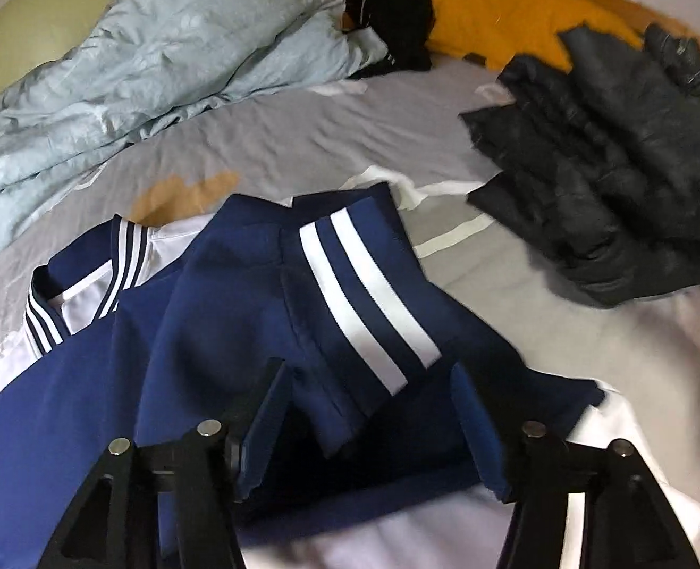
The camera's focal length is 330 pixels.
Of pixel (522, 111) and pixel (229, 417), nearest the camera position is pixel (229, 417).
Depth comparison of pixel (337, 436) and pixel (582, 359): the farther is pixel (582, 359).
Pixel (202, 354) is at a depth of 12.5 cm.
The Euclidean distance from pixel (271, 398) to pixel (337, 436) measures 4.2 cm.
